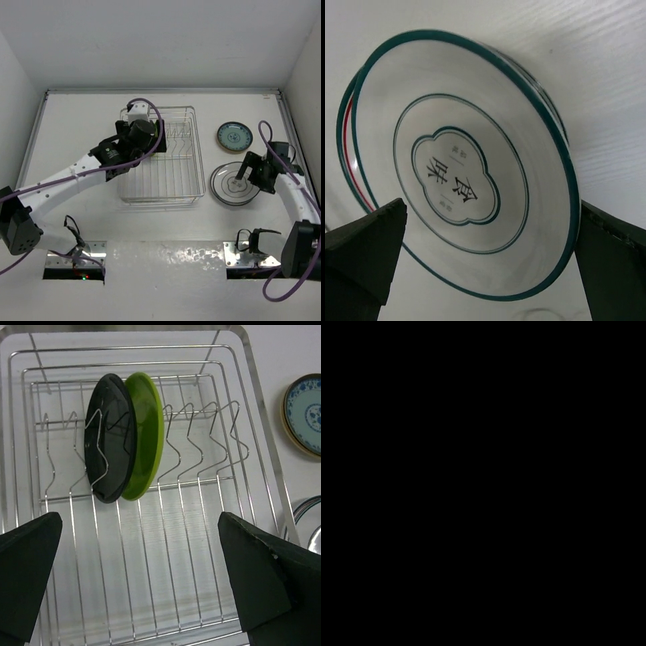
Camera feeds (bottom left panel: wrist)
gripper axis vs the lime green plate seen at (x=146, y=432): inside 0.022 metres?
No
gripper axis vs the black plate seen at (x=108, y=439): inside 0.051 metres?
No
If the hand keeps moving straight where it points, how far until the fingertips are level with the black plate seen at (x=108, y=439)?
Something like 0.14 metres.
